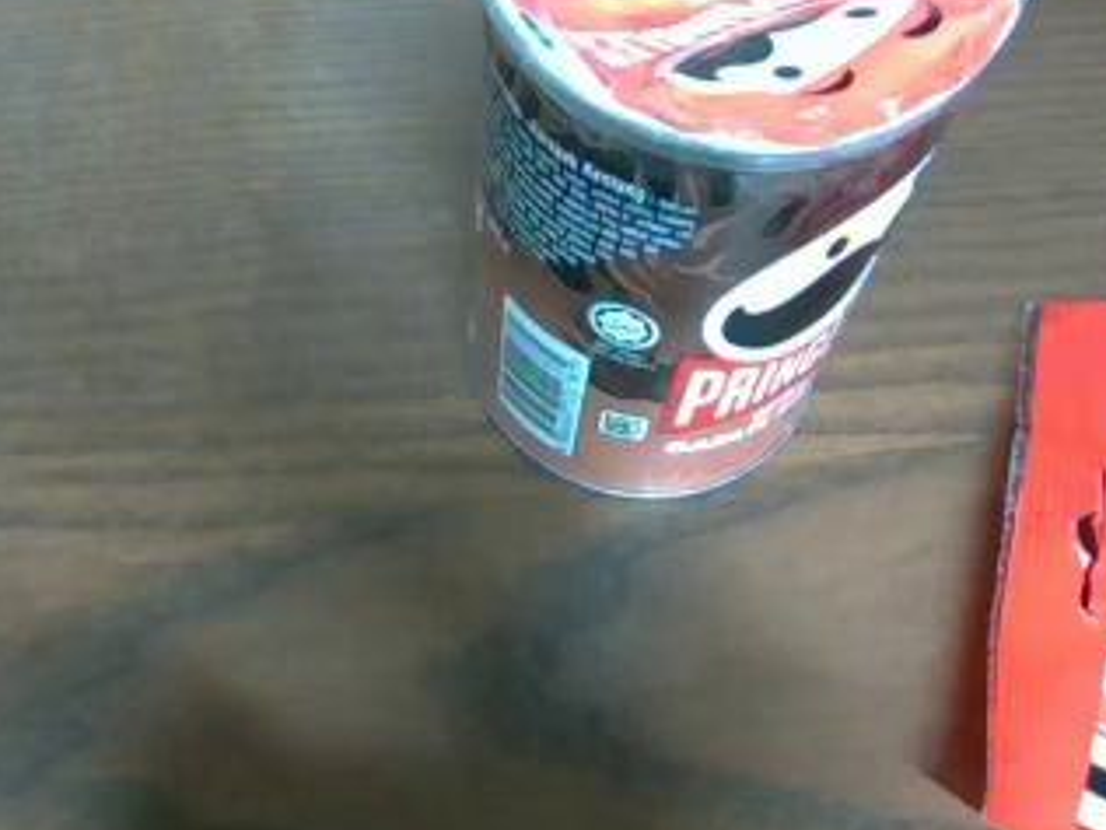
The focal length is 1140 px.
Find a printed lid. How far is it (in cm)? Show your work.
Location: (771, 22)
Edge pixels: (502, 26), (1013, 26)
Apparent span = 1013 - 502 = 511 px
Real span ~ 5.8 cm
Depth = focal length * real span / apparent span = 1140 * 5.8 / 511 = 12.9 cm
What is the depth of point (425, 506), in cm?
21.5
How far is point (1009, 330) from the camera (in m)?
0.229
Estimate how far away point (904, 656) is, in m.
0.203
